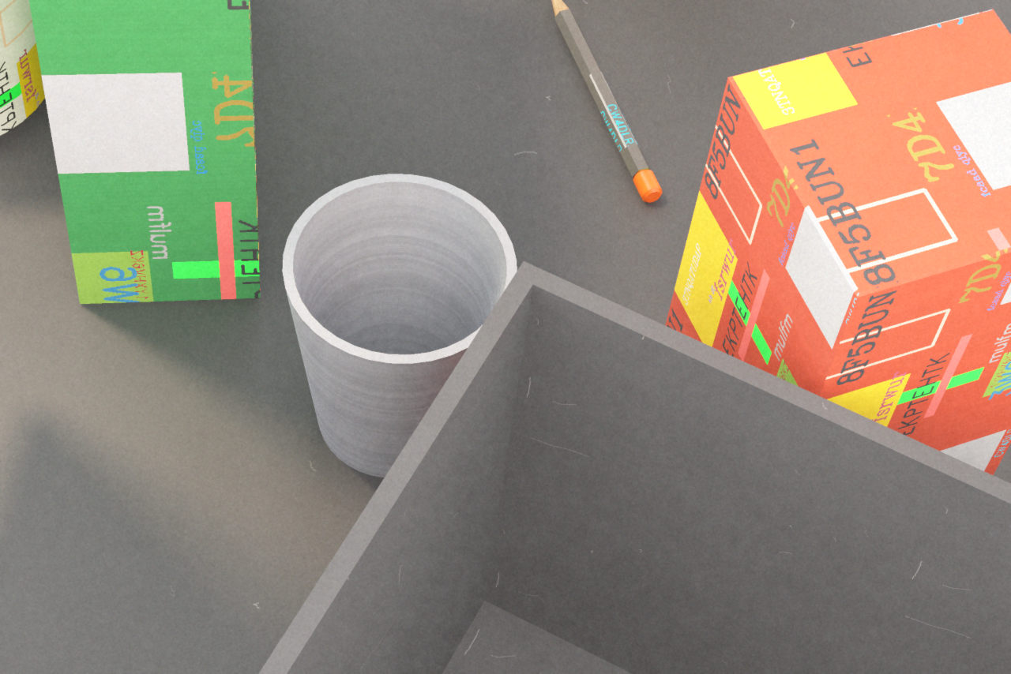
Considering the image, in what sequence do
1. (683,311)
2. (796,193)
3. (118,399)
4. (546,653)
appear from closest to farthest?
(796,193), (683,311), (546,653), (118,399)

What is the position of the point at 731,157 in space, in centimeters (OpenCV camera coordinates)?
(5.5, -4.4, 49.4)

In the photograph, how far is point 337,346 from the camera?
57.4 centimetres

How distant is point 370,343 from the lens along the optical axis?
662 mm

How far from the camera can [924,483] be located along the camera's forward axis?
0.47 metres

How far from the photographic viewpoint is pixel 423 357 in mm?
574

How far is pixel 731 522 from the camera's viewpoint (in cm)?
52.1

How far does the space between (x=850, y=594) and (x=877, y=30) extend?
0.32 m

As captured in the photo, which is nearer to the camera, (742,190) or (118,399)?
(742,190)

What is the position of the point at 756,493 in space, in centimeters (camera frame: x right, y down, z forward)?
(6.3, 3.9, 50.5)

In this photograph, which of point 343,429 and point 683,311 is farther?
point 343,429

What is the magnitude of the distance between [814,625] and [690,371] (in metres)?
0.10

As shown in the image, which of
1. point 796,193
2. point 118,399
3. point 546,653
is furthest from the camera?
point 118,399

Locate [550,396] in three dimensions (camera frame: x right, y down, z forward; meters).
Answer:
(0.012, 0.015, 0.516)

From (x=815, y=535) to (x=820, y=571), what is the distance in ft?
0.05

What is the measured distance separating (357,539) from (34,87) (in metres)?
0.32

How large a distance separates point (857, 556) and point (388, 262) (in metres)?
0.20

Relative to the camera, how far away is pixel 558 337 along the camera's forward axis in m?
0.49

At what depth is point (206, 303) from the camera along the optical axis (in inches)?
26.70

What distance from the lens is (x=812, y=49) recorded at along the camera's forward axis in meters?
0.76

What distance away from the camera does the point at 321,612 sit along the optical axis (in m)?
0.43

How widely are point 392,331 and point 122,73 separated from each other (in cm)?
13.0
